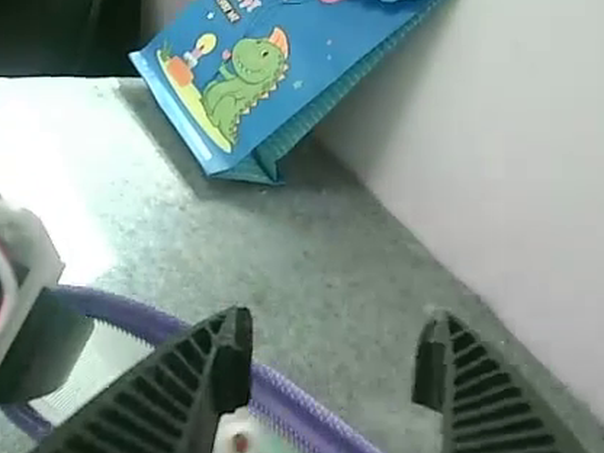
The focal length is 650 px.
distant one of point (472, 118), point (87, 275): Point (472, 118)
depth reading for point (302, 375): 43.0 centimetres
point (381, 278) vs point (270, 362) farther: Point (381, 278)
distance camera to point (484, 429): 9.1 centimetres
